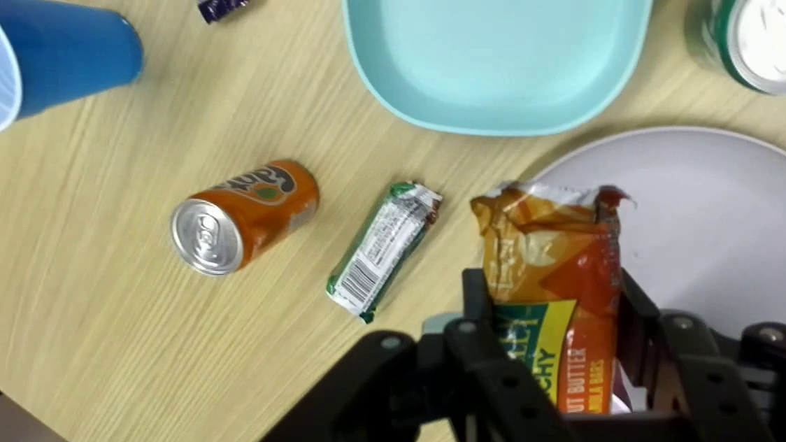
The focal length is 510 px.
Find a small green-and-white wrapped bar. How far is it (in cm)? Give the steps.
Pixel: (380, 252)
Opposite edges: (344, 307), (422, 185)
Size in pixels = √((422 - 344)² + (307 - 185)²) = 145 px
True size ≈ 11.8 cm
Depth = focal length × true size / size in pixels = 510 × 11.8 / 145 = 41.5 cm
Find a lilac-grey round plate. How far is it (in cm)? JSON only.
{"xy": [734, 210], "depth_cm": 34.2}
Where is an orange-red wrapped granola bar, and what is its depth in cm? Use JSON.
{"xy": [559, 265], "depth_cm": 14.2}
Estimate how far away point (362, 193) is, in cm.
40.8
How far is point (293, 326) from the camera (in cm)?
47.4
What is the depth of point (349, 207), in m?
0.415
